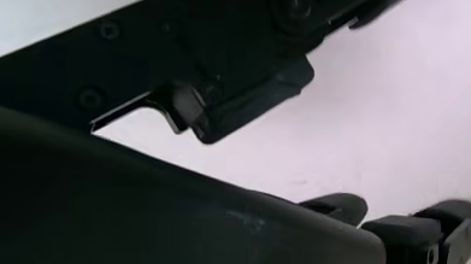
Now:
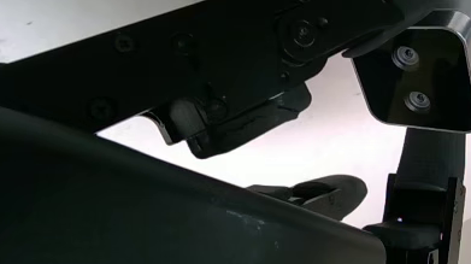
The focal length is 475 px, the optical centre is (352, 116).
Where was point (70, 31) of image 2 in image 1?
out of view
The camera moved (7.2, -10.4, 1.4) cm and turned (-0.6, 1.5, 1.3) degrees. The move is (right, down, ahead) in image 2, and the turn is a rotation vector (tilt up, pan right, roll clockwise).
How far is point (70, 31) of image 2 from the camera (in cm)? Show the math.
In image 1: out of view, so can't triangulate
Depth ≈ 19.7 cm
